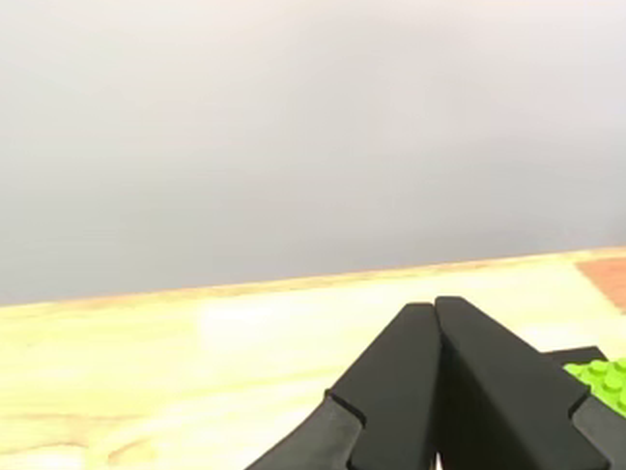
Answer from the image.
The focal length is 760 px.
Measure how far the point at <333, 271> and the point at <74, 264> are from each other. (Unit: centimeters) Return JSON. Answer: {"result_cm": 35.0}
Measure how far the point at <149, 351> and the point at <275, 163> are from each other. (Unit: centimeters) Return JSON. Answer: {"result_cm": 58.3}
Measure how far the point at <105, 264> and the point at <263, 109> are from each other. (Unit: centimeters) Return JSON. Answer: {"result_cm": 29.6}
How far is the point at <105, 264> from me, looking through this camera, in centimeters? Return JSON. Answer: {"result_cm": 103.5}
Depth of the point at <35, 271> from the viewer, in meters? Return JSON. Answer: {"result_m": 1.024}
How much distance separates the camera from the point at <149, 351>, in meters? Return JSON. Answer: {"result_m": 0.460}
